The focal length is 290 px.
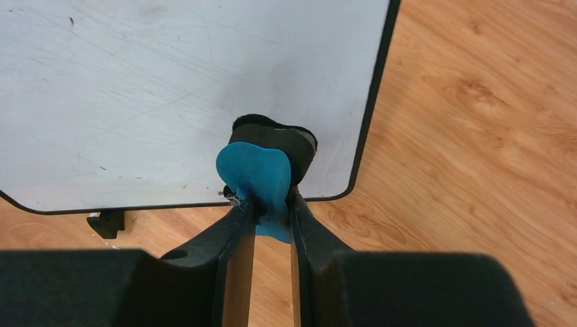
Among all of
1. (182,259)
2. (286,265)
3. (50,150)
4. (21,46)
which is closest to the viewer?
(182,259)

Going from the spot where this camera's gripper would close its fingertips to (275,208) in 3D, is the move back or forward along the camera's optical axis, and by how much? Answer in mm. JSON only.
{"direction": "back", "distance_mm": 28}

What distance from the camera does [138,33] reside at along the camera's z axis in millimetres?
148

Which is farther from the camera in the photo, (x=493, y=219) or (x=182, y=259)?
(x=493, y=219)

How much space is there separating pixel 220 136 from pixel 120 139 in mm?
69

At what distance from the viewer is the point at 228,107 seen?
0.609 feet

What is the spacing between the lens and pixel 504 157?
30.0cm

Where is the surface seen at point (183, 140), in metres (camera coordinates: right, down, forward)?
(-0.072, -0.015, 0.205)

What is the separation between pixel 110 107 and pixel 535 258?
15.69 inches

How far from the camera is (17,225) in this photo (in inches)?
11.26

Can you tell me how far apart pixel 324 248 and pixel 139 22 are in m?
0.140

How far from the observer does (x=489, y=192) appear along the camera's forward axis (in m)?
0.296

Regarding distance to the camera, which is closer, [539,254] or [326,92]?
[326,92]

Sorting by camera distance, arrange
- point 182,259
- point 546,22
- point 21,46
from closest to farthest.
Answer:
point 182,259 < point 21,46 < point 546,22

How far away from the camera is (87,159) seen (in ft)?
0.703

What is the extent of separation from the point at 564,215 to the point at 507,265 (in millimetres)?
79

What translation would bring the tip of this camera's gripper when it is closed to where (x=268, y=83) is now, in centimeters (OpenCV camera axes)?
(-0.4, -6.6, 2.5)

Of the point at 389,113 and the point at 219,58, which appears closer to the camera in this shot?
the point at 219,58

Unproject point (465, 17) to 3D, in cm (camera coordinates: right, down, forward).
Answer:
(19.4, -15.6, 31.3)

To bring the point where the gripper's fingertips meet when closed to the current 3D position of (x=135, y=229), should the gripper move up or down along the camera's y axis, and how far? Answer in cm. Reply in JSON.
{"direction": "down", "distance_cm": 4.7}

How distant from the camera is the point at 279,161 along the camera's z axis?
0.106m

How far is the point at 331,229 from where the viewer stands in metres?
0.291

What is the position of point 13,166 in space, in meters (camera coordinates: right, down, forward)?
(-0.201, 0.004, 0.214)

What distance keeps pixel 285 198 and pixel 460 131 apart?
10.30 inches

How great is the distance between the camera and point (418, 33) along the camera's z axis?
12.23 inches

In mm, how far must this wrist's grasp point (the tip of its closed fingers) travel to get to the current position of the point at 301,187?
104
